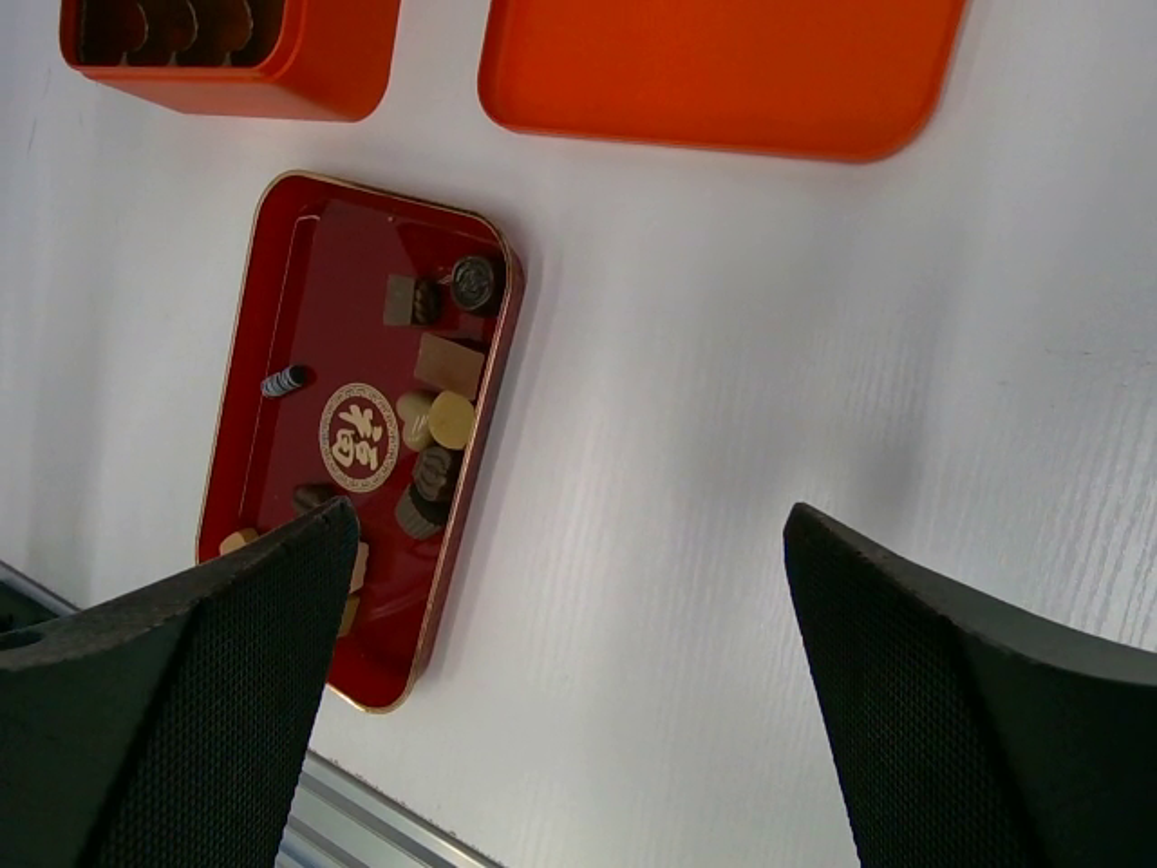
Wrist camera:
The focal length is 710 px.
[INFO] width across the loose chocolate at pixel (x=447, y=422): 0.9 in
[INFO] the loose chocolate at pixel (x=447, y=422) depth value: 12.2 in
[INFO] depth to the dark red tray at pixel (x=346, y=245): 14.1 in
